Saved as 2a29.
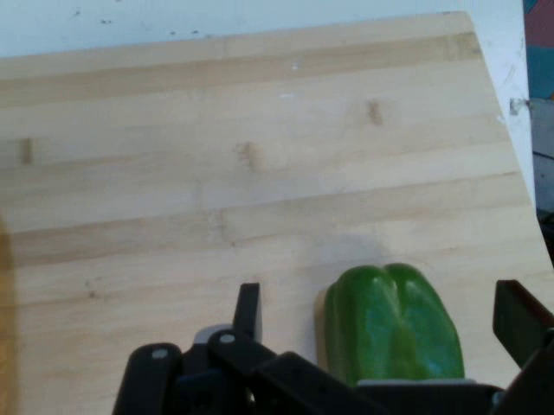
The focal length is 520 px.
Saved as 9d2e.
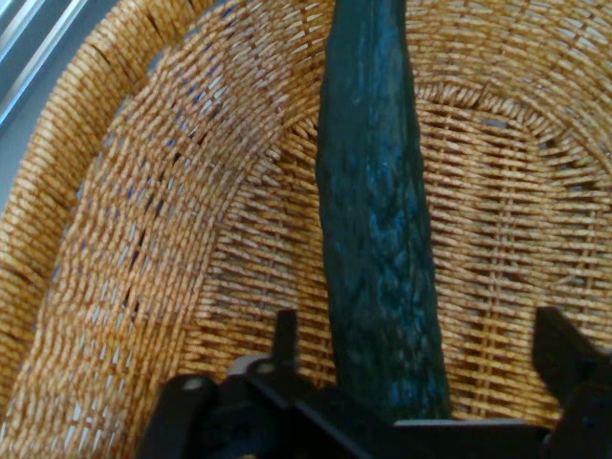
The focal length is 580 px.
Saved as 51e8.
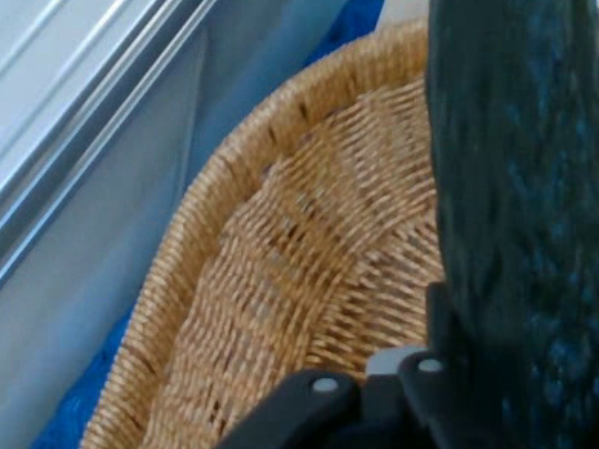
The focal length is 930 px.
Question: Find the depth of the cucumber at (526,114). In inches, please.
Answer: About 5.5 inches

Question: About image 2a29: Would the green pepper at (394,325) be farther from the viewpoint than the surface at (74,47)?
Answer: No

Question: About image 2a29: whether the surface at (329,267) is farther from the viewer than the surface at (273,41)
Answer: No

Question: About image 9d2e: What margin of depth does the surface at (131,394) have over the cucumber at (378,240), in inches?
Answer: About 1.6 inches

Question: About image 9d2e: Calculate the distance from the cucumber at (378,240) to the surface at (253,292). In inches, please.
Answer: About 3.0 inches

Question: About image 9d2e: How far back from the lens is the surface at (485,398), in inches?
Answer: About 8.4 inches

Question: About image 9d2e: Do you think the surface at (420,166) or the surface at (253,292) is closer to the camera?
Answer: The surface at (420,166)

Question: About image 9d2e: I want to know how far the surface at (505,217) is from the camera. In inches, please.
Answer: About 9.1 inches

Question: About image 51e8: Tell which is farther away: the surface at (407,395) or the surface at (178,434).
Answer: The surface at (178,434)

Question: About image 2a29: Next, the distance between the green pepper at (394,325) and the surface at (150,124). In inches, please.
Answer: About 8.6 inches

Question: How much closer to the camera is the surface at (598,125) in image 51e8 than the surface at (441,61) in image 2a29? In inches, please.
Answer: 10.2 inches

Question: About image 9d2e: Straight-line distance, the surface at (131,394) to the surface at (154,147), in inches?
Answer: About 3.6 inches

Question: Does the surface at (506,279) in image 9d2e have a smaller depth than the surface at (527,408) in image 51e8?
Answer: No

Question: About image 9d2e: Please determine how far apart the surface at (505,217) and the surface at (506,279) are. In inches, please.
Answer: About 1.0 inches

